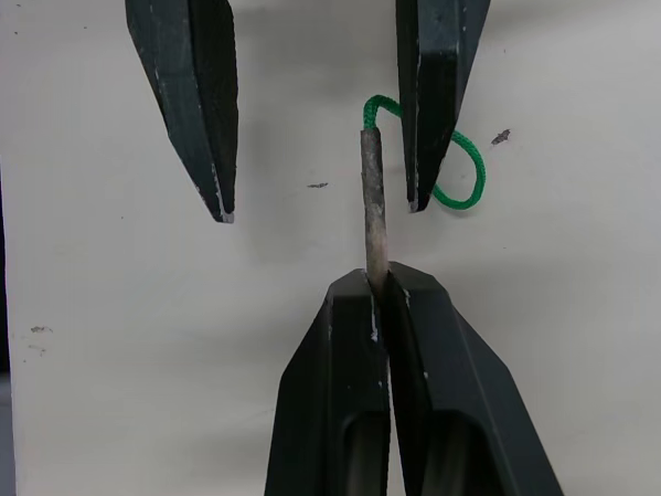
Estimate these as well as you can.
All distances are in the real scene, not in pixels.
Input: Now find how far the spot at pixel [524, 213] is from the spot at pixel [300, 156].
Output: around 7.1 cm
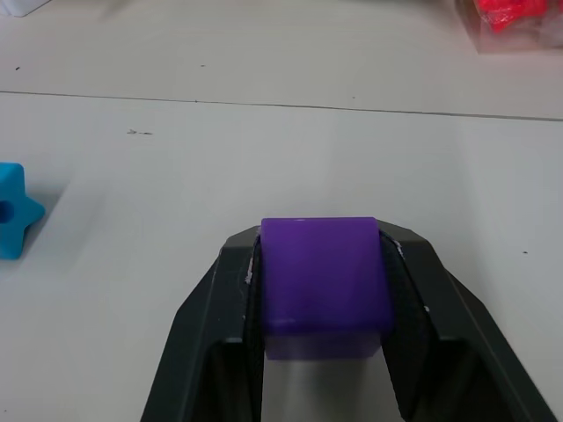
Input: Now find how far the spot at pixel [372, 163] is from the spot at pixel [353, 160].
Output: around 0.7 cm
